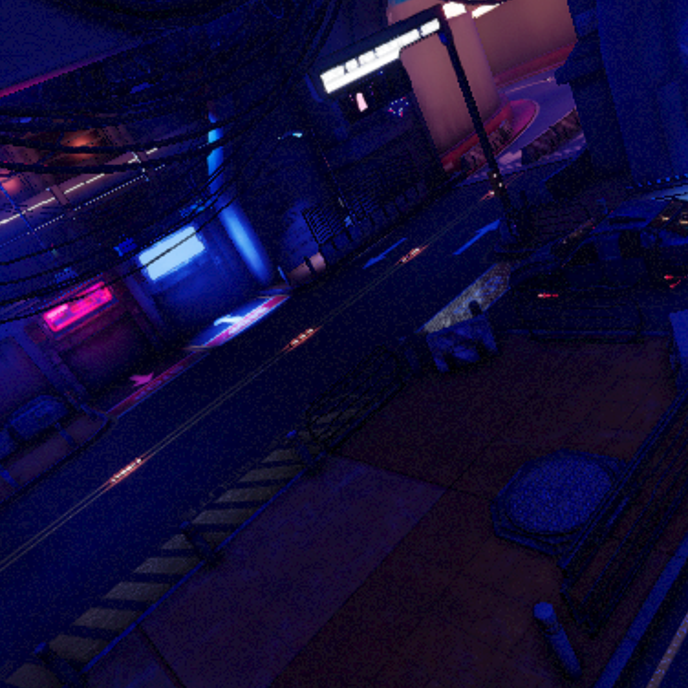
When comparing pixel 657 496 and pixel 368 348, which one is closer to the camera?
pixel 657 496

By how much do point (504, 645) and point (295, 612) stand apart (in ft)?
11.7

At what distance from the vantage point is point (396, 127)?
3169 centimetres

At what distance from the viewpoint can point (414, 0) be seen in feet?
110

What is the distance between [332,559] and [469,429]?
11.8 ft

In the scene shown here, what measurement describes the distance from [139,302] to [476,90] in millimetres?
25373

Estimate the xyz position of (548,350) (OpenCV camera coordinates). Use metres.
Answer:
(4.42, 0.18, 12.34)

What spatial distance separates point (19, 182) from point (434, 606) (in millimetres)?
32922

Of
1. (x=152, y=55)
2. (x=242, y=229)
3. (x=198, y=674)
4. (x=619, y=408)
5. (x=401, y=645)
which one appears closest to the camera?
(x=401, y=645)

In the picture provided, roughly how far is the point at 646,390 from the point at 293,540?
6.81 m

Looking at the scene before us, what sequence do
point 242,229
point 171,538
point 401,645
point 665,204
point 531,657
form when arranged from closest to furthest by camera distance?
1. point 531,657
2. point 401,645
3. point 665,204
4. point 171,538
5. point 242,229

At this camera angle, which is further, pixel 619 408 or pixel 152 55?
pixel 152 55

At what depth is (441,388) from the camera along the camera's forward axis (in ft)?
42.9

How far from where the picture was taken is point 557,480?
8.62 meters

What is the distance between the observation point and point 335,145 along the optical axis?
1264 inches

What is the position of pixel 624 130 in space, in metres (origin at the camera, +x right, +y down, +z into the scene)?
(8.49, -6.33, 17.59)

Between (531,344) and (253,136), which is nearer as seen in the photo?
(531,344)

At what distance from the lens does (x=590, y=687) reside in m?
5.82

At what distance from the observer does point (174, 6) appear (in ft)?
31.7

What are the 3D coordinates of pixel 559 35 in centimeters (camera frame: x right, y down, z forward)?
(2257, -3170, 6207)

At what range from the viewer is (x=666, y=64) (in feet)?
53.8

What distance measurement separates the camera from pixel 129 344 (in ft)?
99.0

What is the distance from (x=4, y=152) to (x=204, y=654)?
1223 inches
